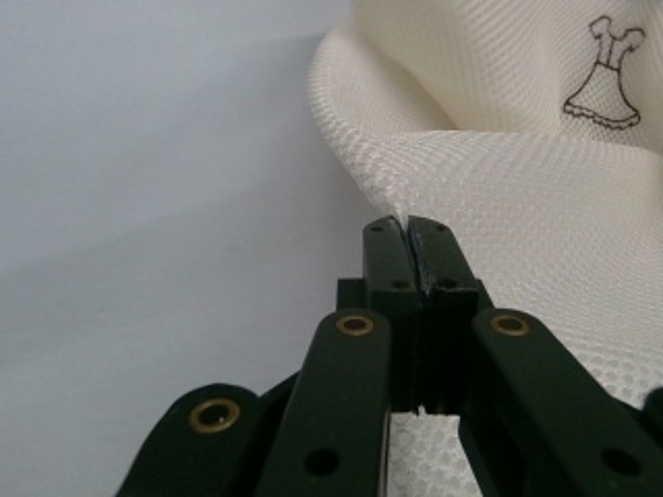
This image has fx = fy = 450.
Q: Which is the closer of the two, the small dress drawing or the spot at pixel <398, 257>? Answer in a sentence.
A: The nearer one is the spot at pixel <398, 257>.
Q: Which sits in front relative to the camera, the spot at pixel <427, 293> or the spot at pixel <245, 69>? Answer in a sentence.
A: I'd say the spot at pixel <427, 293>.
